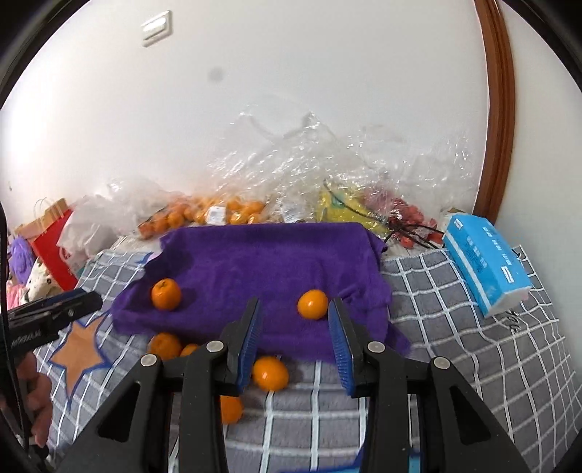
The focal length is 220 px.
From this vantage point, how far off is point column 228, row 222 in cm? Number only.
=> 41.4
Ranking point column 358, row 301 and point column 195, row 178 by distance from the camera, which comes out farther?
=> point column 195, row 178
How much distance separates the camera from point column 201, row 364 in cm? Number only.
=> 6.5
For this image, determine the depth of point column 183, row 174. Measure in cm. Number only.
=> 47.9
